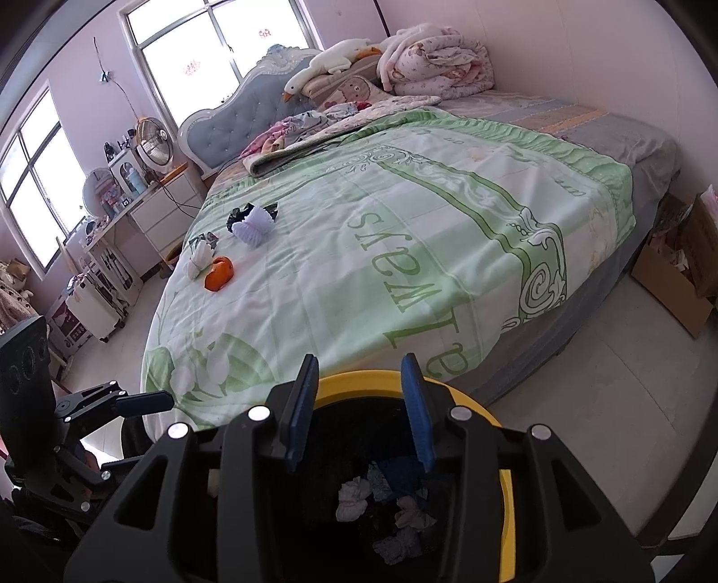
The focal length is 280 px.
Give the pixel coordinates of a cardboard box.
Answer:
[673,278]

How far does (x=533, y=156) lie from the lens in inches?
17.28

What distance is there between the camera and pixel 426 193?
17.17 inches

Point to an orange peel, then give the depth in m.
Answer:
(219,273), 0.419 m

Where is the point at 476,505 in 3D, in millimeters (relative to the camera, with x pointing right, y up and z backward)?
(25, -46, -42)

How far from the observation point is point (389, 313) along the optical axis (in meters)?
0.30

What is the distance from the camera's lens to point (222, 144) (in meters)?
1.77

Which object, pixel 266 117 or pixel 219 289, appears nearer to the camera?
pixel 219 289

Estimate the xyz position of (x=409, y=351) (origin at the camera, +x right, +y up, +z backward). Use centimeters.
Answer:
(5.1, -6.3, -27.8)

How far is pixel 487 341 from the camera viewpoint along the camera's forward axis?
0.31 meters

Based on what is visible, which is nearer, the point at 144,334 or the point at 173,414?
the point at 173,414

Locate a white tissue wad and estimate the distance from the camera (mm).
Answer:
(199, 258), 472 mm

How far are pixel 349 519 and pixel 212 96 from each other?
2.78 meters

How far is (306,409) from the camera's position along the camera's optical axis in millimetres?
91

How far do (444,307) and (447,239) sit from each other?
116 mm

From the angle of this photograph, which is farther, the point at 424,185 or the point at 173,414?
the point at 424,185

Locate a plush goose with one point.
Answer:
[327, 67]

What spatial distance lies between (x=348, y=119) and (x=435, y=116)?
0.42 metres

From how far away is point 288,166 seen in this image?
90.2 centimetres

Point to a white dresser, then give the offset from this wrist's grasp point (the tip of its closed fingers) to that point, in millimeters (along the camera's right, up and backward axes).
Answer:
[165,210], offset (-1488, 653, -1524)

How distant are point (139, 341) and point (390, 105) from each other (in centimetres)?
221.4

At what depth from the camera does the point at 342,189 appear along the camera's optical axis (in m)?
0.56

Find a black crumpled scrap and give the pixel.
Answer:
(237, 215)
